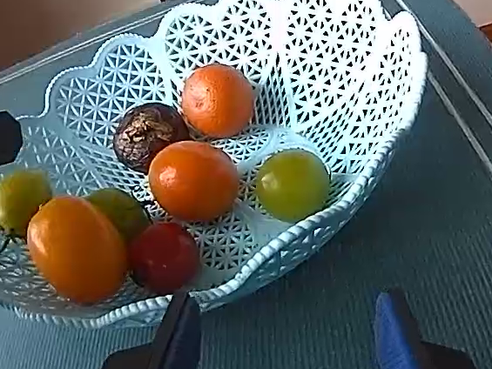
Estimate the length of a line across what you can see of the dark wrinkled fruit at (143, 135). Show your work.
Physical span ≈ 4.0 cm
Edges: (117, 157), (176, 110)
Apparent span = √((176 − 117)² + (157 − 110)²) = 75 px
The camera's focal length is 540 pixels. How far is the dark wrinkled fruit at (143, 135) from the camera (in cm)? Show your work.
Distance = focal length × physical span ÷ apparent span = 540 × 4.0 ÷ 75 = 28.8 cm
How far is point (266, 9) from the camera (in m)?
0.293
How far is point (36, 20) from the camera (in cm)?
136.6
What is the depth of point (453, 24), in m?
0.324
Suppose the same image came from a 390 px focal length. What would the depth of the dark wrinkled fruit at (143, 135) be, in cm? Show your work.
Distance = focal length × physical span ÷ apparent span = 390 × 4.0 ÷ 75 = 20.8 cm
